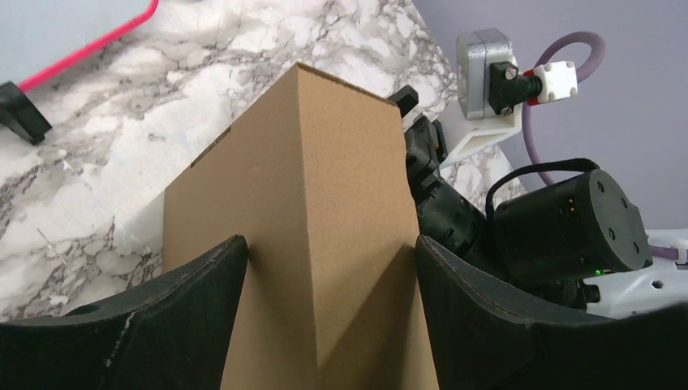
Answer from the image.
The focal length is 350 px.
Is less or more of the whiteboard seen at (53, 30) found on the photo's right half than on its left half? Answer: less
A puck slides from the whiteboard seen at (53, 30) horizontally toward the left border of the image. Will it go over the image's central vertical line? Answer: no
